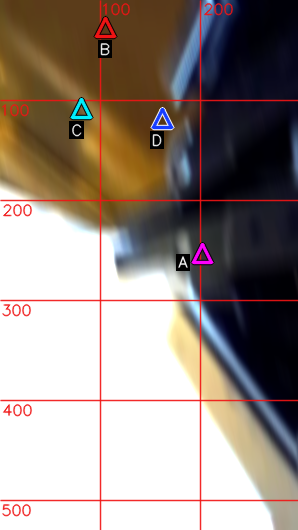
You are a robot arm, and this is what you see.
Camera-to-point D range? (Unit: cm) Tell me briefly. I'd estimate 40.7cm.
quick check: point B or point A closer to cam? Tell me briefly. Point A is closest.
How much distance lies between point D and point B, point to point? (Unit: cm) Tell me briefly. That's roughly 6.2cm.
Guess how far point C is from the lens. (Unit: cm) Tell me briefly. Around 38.6cm.
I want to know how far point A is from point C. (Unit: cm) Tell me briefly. Approximately 28.9cm.
